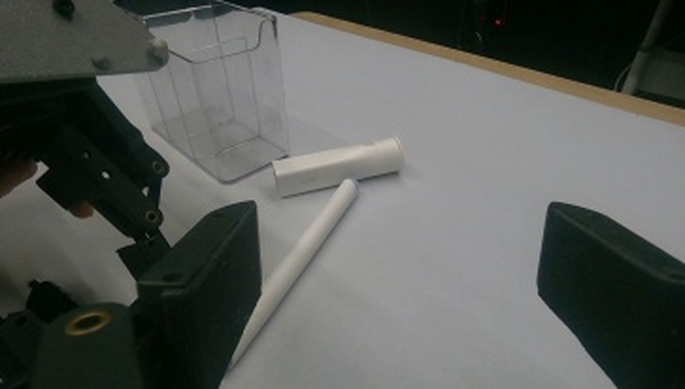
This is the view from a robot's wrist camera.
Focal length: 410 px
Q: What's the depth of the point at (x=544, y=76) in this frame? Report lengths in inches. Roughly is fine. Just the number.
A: 20
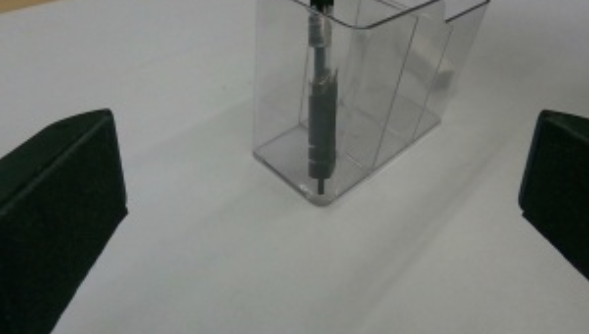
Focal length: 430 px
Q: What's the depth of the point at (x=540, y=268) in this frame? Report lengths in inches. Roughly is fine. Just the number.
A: 8
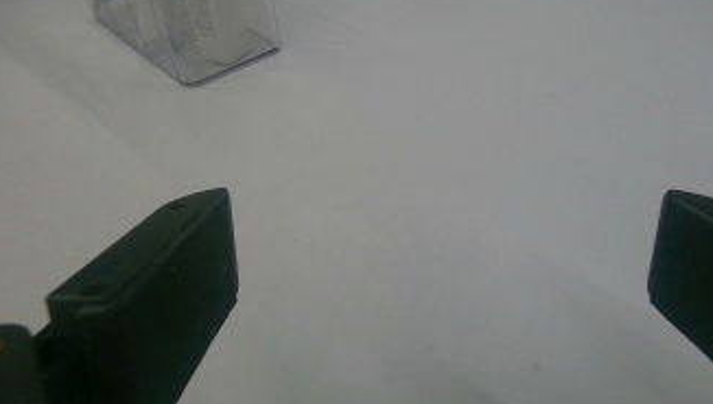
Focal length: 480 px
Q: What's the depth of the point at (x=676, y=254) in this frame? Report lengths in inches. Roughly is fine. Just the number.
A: 3
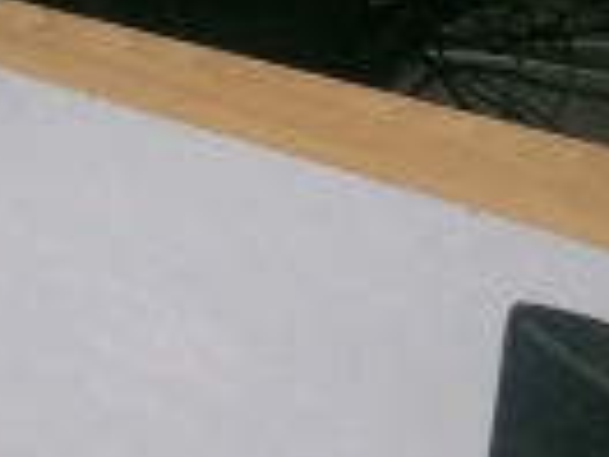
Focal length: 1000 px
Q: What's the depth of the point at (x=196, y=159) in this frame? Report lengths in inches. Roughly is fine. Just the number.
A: 18
